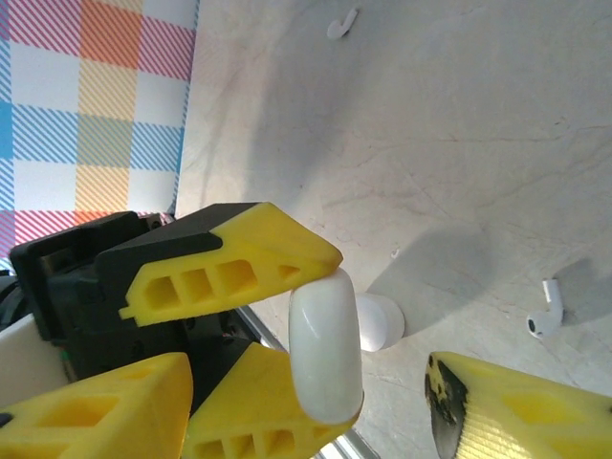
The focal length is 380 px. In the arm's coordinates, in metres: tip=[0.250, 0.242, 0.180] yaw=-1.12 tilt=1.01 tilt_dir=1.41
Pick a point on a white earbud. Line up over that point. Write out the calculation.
White earbud: at (542, 322)
Where the gripper would land: (343, 363)
Offset right in the picture: about -0.007 m (measured parallel to the ground, though from here the point appears right of the landing spot)
Offset up in the picture: about -0.009 m (measured parallel to the ground, though from here the point appears above the landing spot)
Picture right, in the arm's axes = (cos(yaw), sin(yaw)) = (cos(-1.12), sin(-1.12)) = (0.436, -0.900)
Picture up, in the arm's axes = (-sin(yaw), cos(yaw)) = (0.900, 0.436)
Move = offset right * picture right + offset up * picture up = -0.007 * (0.436, -0.900) + (-0.009) * (0.900, 0.436) = (-0.011, 0.002) m
New position = tip + move = (0.250, 0.242) + (-0.011, 0.002) = (0.239, 0.244) m
Length of the move = sqrt((-0.011)^2 + 0.002^2) = 0.011 m
Already lined up (within 0.02 m)? 0.011 < 0.02, so yes
